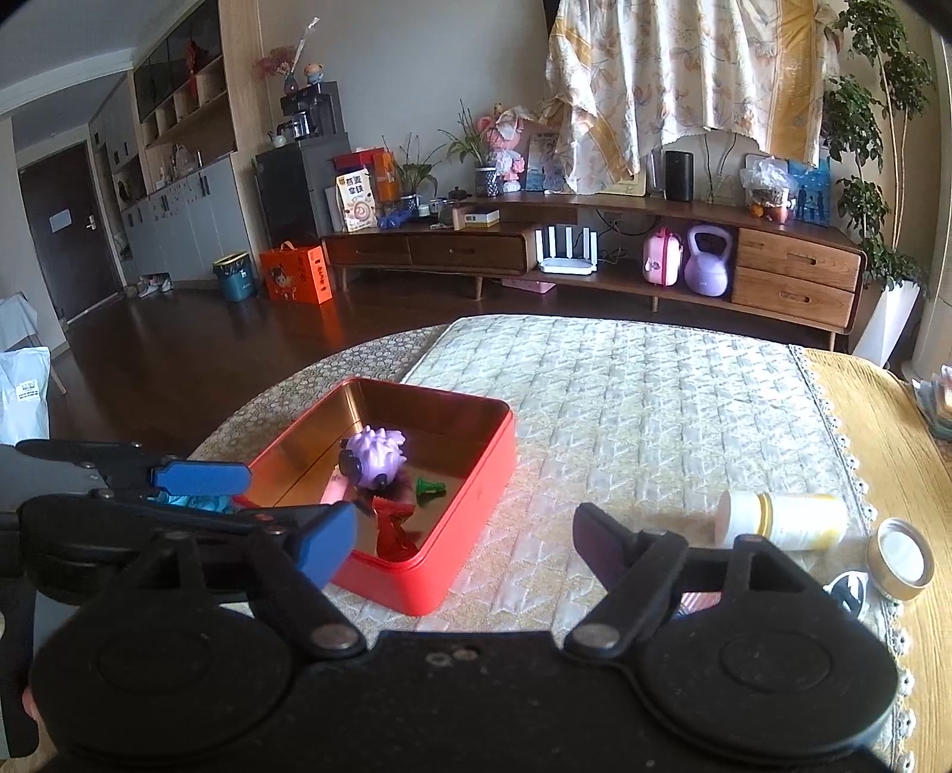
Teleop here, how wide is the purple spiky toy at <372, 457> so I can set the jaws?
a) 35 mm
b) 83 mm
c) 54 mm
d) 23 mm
c)
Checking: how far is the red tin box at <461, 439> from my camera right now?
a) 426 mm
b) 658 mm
a)
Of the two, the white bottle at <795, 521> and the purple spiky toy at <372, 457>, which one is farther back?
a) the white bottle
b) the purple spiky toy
b)
